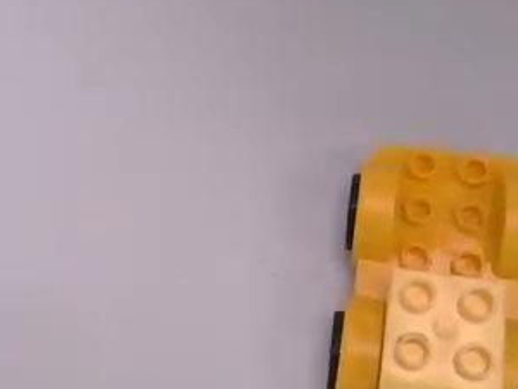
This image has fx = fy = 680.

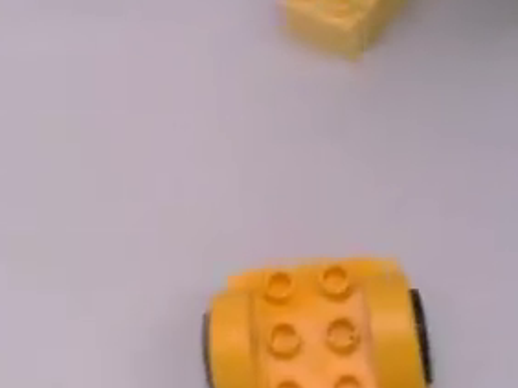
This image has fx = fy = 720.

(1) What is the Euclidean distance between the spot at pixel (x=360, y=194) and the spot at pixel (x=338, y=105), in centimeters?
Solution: 4.0 cm
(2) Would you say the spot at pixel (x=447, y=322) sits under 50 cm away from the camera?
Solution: yes
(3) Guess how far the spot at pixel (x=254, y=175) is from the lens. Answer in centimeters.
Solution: 26.2 cm
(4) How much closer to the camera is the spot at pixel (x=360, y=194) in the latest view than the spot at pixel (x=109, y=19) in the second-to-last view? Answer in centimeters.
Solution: 4.3 cm
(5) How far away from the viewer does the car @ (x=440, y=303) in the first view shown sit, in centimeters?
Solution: 20.0 cm
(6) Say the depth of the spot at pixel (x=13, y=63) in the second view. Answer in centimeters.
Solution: 32.0 cm
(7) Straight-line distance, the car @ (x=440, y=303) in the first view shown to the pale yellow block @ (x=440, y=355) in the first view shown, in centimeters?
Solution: 1.5 cm
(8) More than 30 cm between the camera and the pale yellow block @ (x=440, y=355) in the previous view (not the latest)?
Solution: no
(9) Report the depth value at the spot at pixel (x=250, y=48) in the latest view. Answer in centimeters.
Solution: 29.6 cm
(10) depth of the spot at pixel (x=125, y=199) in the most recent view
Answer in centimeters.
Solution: 26.7 cm
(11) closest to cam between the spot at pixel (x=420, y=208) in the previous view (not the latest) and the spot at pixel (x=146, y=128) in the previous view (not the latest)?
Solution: the spot at pixel (x=420, y=208) in the previous view (not the latest)
